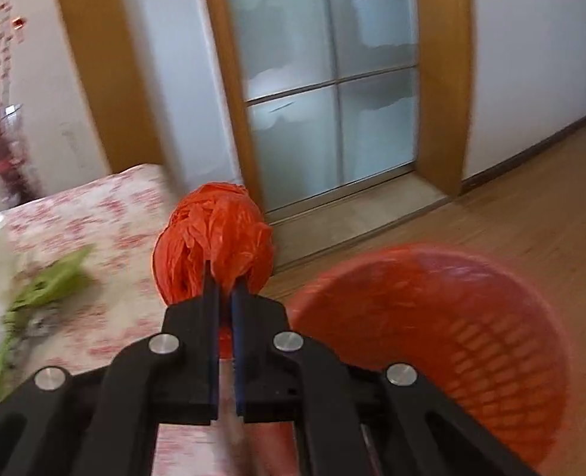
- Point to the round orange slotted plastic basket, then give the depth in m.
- 465,330, 0.39 meters
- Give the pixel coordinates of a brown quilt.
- I don't see a brown quilt.
